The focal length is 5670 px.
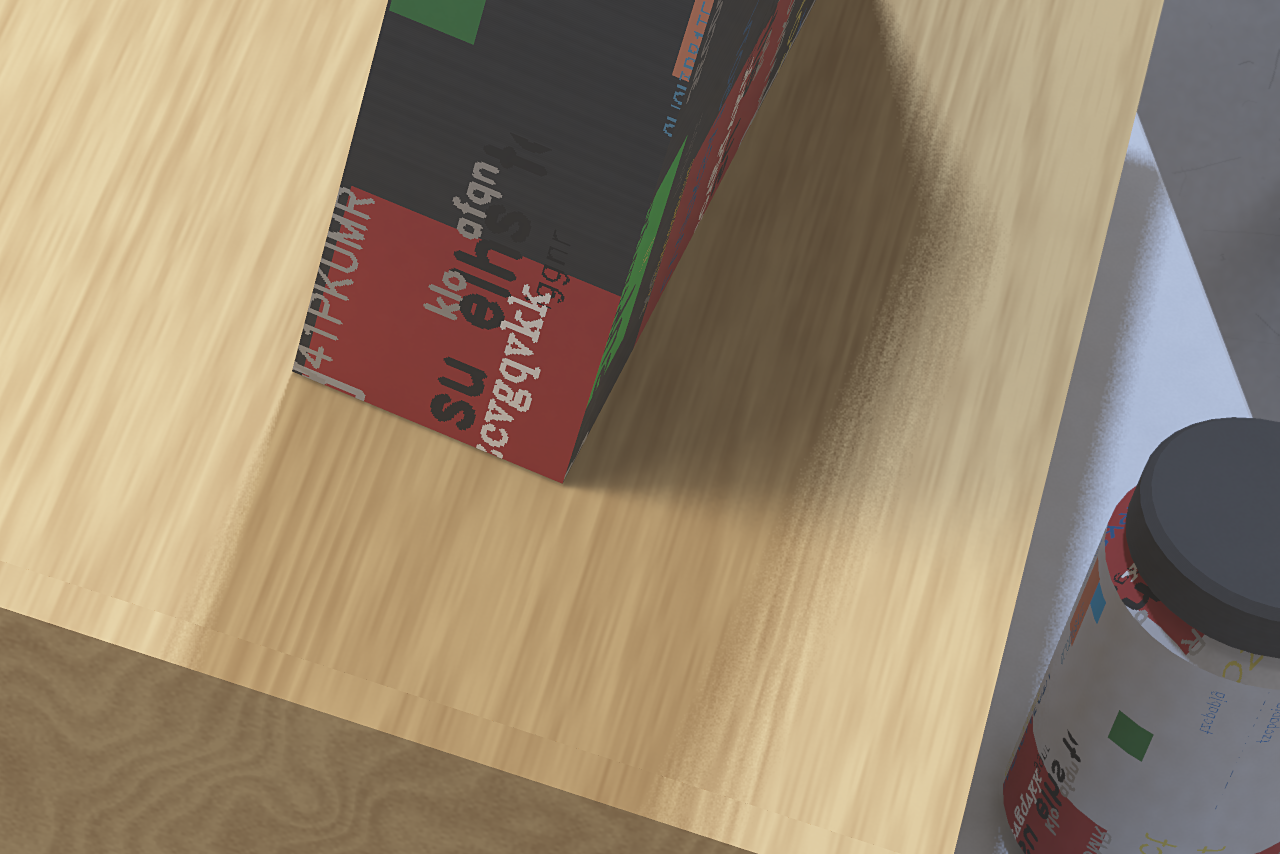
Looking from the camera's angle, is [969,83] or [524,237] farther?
[969,83]

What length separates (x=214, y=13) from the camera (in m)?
1.110

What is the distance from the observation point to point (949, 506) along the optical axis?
3.482 ft

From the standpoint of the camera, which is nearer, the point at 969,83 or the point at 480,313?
the point at 480,313

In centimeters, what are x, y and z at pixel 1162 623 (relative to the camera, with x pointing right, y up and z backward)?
(11.2, -4.2, -120.9)

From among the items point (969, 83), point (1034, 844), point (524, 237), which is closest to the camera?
point (524, 237)

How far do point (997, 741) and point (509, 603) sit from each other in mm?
304

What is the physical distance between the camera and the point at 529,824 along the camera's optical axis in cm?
99.8

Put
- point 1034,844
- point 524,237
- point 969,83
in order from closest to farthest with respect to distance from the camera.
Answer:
1. point 524,237
2. point 969,83
3. point 1034,844

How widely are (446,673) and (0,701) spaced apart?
8.0 cm

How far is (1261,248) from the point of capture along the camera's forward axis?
254.9 cm

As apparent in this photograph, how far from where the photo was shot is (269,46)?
1.107 m

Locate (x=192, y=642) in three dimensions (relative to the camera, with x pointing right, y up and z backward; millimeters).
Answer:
(-79, -38, -995)

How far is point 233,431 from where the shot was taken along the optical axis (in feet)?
3.389

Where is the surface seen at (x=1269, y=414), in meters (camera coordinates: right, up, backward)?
(0.275, 0.005, -2.474)

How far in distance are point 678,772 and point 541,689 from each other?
0.029 meters

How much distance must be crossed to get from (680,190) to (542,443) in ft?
0.173

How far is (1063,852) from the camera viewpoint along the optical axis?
125.9 cm

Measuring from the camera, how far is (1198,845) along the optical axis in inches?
48.94

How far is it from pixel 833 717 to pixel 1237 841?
0.250 metres

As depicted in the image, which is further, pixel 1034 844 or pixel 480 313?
pixel 1034 844

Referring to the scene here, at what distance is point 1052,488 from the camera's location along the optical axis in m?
1.363

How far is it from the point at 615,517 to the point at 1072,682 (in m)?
0.227
